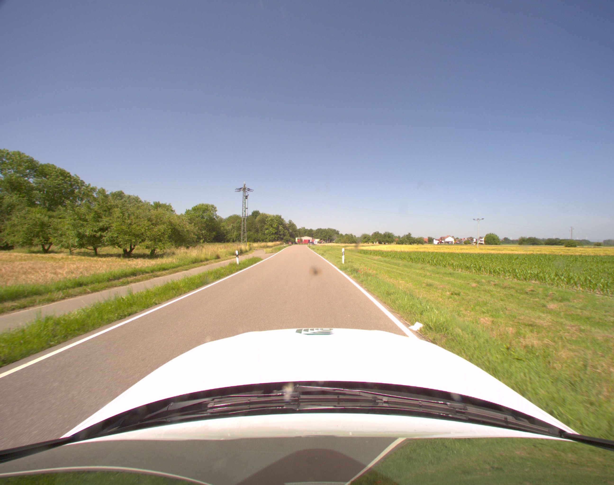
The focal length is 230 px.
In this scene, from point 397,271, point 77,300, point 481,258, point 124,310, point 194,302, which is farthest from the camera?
point 481,258

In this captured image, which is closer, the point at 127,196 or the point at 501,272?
the point at 501,272

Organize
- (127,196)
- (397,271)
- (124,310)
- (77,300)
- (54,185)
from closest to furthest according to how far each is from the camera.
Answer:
(124,310) → (77,300) → (397,271) → (54,185) → (127,196)

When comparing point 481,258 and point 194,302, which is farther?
point 481,258

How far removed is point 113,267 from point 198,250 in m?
10.1

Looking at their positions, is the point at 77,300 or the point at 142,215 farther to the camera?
the point at 142,215

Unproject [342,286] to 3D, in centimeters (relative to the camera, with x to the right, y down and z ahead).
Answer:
(109, 154, 795)

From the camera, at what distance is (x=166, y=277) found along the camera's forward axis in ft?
39.8

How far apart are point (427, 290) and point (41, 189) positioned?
212ft

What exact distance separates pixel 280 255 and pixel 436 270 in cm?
1669

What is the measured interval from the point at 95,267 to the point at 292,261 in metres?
11.9

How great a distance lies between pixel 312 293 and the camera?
22.6 feet

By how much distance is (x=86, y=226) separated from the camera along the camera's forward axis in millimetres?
21231

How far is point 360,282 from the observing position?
8427 mm

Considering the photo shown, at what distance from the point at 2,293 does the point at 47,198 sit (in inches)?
2166

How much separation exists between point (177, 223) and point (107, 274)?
636 inches

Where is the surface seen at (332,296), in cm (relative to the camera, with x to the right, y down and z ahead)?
(60, 152, 641)

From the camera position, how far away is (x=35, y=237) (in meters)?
25.9

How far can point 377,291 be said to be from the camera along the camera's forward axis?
6548 mm

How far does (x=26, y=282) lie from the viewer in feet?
25.1

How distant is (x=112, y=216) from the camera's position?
70.7 ft

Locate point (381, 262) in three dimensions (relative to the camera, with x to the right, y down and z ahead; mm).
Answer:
(7521, 2307, 24544)

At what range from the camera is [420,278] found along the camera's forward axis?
13.6 meters
